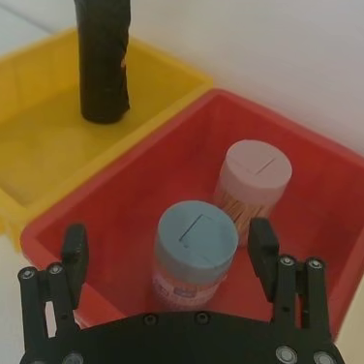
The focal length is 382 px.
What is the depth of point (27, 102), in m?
0.419
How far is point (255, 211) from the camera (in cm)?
28.2
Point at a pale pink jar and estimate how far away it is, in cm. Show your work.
Location: (255, 173)
Opposite edges: (220, 168), (274, 205)
Span in pixels = sqrt((274 - 220)^2 + (205 - 168)^2) = 65 px
Physical span: about 4.7 cm
Distance from the camera = focal length * physical span / span in pixels = 382 * 4.7 / 65 = 27.6 cm
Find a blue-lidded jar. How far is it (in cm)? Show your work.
Location: (196, 240)
Opposite edges: (154, 245), (230, 264)
Span in pixels = sqrt((230 - 154)^2 + (264 - 245)^2) = 78 px
Physical span: about 4.6 cm
Distance from the camera = focal length * physical span / span in pixels = 382 * 4.6 / 78 = 22.5 cm
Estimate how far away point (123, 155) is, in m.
0.293
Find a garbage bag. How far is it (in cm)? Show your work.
Location: (104, 38)
Opposite edges: (78, 38), (128, 38)
Span in pixels = 128 - 78 = 50 px
Physical span: about 4.5 cm
Distance from the camera = focal length * physical span / span in pixels = 382 * 4.5 / 50 = 34.4 cm
